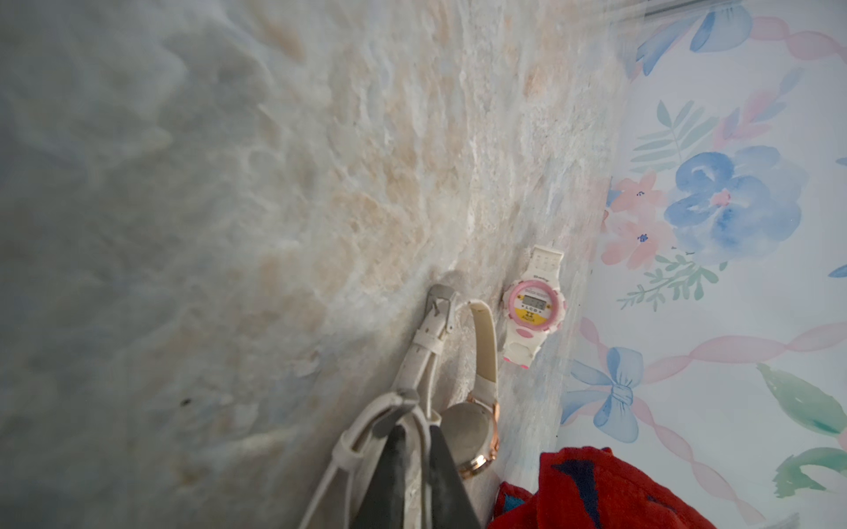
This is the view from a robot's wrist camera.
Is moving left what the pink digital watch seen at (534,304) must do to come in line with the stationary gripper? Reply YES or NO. YES.
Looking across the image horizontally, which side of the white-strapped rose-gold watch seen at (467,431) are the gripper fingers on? Left.
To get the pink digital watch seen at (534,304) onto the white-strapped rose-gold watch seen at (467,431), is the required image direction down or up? Down.
